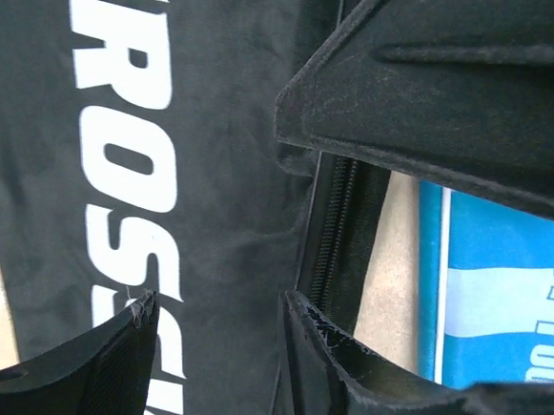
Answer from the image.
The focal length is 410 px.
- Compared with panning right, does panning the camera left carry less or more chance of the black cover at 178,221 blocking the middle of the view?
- more
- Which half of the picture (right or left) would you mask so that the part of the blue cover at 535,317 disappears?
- right
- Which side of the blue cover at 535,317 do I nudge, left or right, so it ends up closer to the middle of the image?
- right
